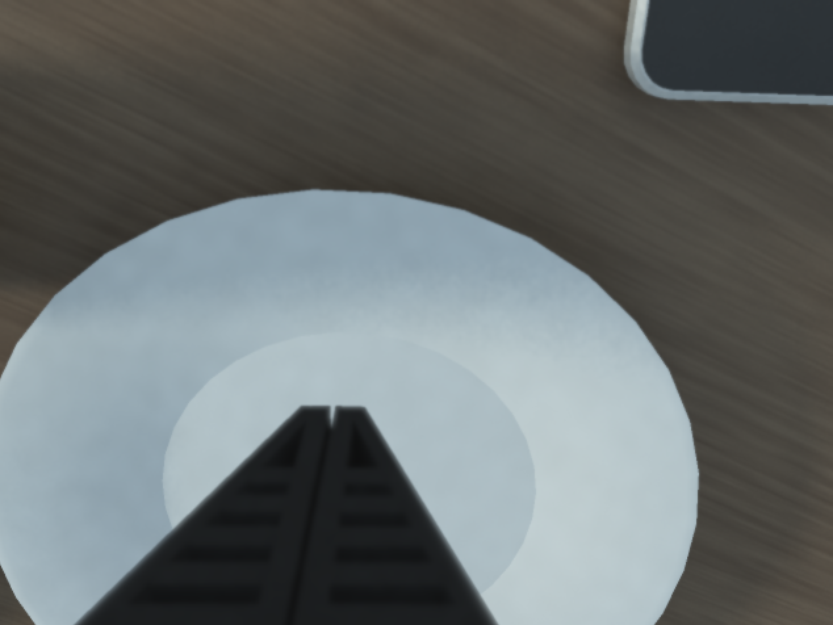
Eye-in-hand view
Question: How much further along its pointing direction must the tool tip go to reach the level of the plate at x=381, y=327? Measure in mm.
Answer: About 68 mm

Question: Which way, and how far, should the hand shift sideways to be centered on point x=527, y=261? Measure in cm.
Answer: Right 3.8 cm

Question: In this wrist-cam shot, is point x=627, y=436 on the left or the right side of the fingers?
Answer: Right

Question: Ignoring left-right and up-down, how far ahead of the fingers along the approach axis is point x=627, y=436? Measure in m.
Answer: About 0.057 m

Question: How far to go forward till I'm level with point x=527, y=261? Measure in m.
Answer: About 0.056 m

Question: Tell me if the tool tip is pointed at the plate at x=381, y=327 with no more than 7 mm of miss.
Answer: Nope

